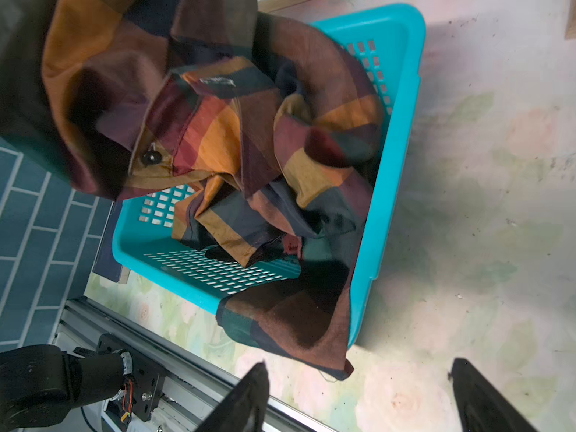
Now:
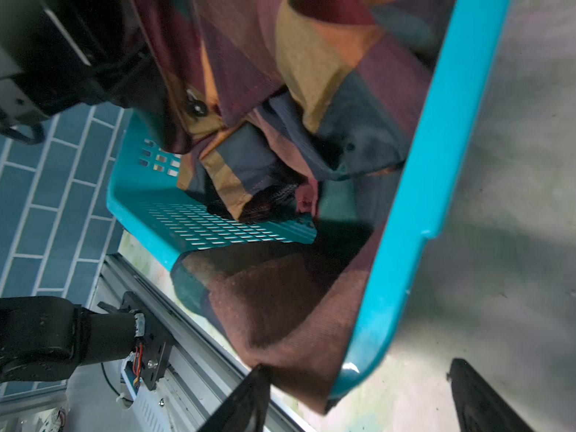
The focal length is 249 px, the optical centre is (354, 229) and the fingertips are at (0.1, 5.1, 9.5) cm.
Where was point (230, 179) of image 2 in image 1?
[231, 234]
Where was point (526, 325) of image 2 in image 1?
[436, 316]
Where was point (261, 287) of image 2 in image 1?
[292, 313]
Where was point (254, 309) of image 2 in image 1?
[294, 326]
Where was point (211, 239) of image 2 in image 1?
[230, 284]
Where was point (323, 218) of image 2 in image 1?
[307, 259]
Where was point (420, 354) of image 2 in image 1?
[378, 345]
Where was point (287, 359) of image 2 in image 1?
[322, 348]
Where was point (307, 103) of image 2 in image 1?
[303, 194]
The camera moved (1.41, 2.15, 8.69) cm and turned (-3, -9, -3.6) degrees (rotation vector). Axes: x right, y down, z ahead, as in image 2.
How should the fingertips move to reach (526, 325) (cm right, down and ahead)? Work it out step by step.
In image 1: (436, 316)
Lens distortion: small
Corrected for the turn = (436, 316) rotated by (3, 9, 3.6) degrees = (474, 313)
Shift in x = 474 - 526 = -52 px
Pixels from centre = 474 - 354 = 120 px
Depth = (focal length × move right - pixels from centre × move ahead) / shift = (249 × 1.41 - 120 × 8.69) / (-52) = (351.09 - 1042.8) / (-52) = -691.71 / (-52) = 13.3 cm
Right of the camera ≈ 9.2 cm
Down from the camera ≈ 4.7 cm
Offset = (right, down, depth) - fingertips = (9.2, 4.7, 13.3) - (0.1, 5.1, 9.5) = (9.1, -0.4, 3.8) cm
If I closed now, would that point be between the fingertips? no
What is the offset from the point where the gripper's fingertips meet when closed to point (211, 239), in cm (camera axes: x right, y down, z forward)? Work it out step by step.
In image 1: (230, 284)
Lens distortion: small
Corrected for the turn = (230, 284) rotated by (3, 9, 3.6) degrees = (274, 261)
Shift in x = 274 - 211 = 63 px
Pixels from centre = 274 - 354 = -80 px
Depth = (focal length × move right - pixels from centre × move ahead) / shift = (249 × 1.41 - (-80) × 8.69) / 63 = (351.09 - (-695.2)) / 63 = 1046.29 / 63 = 16.6 cm
Right of the camera = (x - centre x) × depth / focal length = (211 - 354) × 16.6 / 249 = -9.5 cm
Down from the camera = (y - centre y) × depth / focal length = (239 - 229) × 16.6 / 249 = 0.7 cm
Offset = (right, down, depth) - fingertips = (-9.5, 0.7, 16.6) - (0.1, 5.1, 9.5) = (-9.6, -4.4, 7.1) cm
If I closed now, would that point be between the fingertips? no
